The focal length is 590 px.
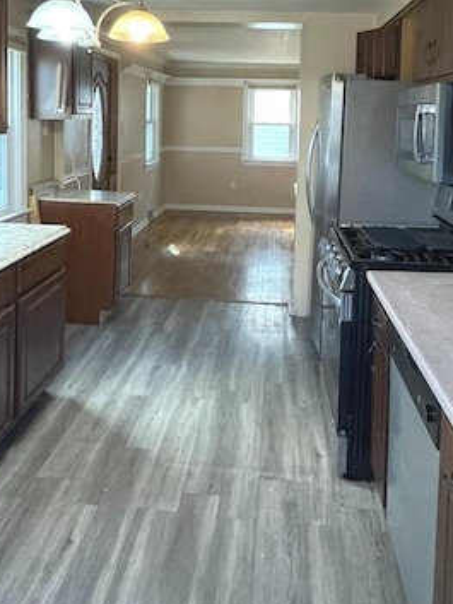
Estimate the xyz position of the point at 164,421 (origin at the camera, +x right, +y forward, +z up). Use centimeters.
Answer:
(-32, 335, -57)

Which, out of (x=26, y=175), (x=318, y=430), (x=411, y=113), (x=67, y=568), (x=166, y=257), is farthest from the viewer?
(x=166, y=257)

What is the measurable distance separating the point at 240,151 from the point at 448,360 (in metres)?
7.98

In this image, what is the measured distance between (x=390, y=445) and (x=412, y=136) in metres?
1.39

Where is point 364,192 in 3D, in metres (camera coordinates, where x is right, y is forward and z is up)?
(0.80, 3.35, 0.66)

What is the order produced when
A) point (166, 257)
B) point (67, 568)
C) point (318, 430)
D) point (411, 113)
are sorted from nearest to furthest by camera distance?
point (67, 568)
point (411, 113)
point (318, 430)
point (166, 257)

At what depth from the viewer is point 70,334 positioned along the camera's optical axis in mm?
4460

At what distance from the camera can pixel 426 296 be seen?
7.17 ft

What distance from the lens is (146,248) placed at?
7217 millimetres

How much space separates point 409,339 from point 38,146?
11.2ft

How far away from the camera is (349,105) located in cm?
323

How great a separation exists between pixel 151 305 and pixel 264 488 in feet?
8.57

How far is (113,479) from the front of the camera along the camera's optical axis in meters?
2.85

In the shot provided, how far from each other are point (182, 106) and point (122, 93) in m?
2.69

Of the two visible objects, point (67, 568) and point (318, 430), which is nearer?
point (67, 568)

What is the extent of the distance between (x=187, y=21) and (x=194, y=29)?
148cm

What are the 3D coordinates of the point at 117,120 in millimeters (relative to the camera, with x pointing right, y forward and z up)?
(-1163, 5974, 1948)

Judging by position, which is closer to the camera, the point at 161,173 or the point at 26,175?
the point at 26,175

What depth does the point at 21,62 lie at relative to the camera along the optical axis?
377cm

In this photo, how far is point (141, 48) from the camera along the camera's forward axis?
265 inches

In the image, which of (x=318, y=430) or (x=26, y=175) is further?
(x=26, y=175)

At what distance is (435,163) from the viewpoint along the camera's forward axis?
8.02 feet

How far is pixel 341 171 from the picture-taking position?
11.0ft
